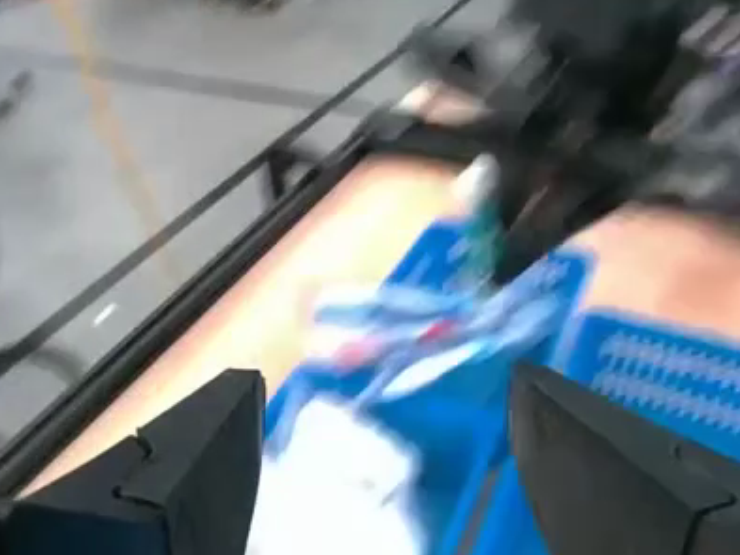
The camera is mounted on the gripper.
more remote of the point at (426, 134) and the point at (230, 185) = The point at (230, 185).
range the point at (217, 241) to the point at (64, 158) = 107 centimetres.
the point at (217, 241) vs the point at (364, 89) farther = The point at (364, 89).
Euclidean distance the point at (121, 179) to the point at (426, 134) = 203 centimetres.
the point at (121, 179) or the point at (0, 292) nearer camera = The point at (0, 292).
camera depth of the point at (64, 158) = 254 centimetres.
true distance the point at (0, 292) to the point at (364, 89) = 179 centimetres.
